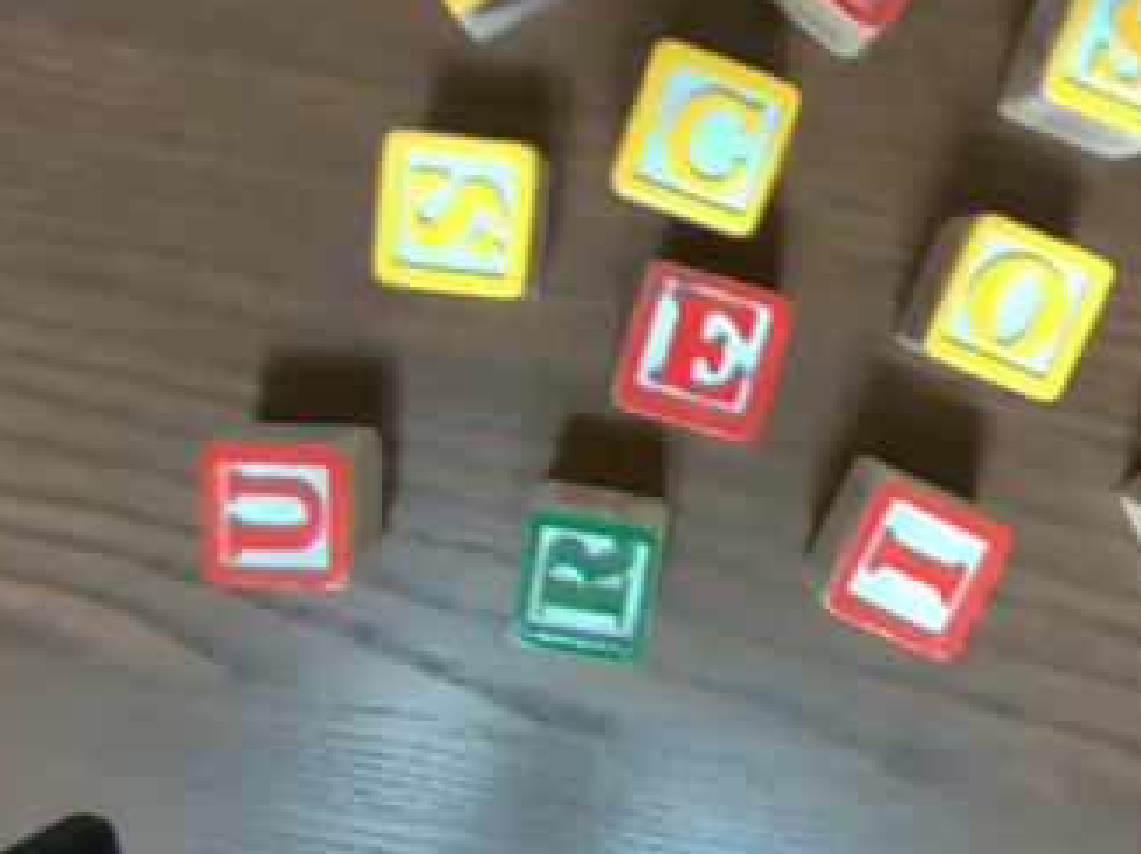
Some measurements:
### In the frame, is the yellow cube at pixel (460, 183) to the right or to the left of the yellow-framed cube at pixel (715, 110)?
Left.

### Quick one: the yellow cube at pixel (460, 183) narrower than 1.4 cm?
No.

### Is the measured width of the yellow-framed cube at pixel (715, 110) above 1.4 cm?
Yes.

